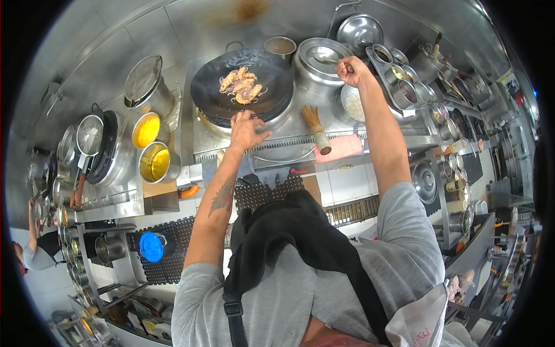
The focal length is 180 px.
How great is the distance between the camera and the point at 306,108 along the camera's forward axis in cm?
80.1

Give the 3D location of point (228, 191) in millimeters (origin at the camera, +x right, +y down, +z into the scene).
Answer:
(-120, 28, 428)

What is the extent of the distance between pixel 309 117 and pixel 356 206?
108.3 centimetres

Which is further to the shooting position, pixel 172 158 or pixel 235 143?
pixel 172 158

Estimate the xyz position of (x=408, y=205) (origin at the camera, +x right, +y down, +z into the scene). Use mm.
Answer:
(226, 43, 239)

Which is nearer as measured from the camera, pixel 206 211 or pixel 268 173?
pixel 206 211

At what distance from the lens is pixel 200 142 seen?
0.792 metres

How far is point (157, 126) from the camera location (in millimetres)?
635

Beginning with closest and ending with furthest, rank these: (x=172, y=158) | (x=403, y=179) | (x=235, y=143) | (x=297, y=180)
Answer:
(x=403, y=179) → (x=235, y=143) → (x=172, y=158) → (x=297, y=180)

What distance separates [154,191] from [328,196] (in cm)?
133.4

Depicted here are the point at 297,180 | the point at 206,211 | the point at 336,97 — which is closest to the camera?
the point at 206,211

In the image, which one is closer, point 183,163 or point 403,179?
point 403,179

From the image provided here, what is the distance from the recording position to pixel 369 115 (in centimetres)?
37.0

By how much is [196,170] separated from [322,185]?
1.107 metres

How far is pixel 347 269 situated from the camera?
22.1 centimetres

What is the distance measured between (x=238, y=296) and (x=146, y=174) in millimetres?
698

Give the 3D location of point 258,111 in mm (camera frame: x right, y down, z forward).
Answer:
(-81, -313, 765)

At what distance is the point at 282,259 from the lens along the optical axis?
0.956 feet

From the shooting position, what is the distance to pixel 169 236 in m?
1.376

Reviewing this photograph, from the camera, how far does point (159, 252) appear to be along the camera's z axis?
1104 mm

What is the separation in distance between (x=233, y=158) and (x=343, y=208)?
1.319 meters

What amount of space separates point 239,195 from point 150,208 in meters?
0.805

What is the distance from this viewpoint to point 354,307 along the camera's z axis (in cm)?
16.2
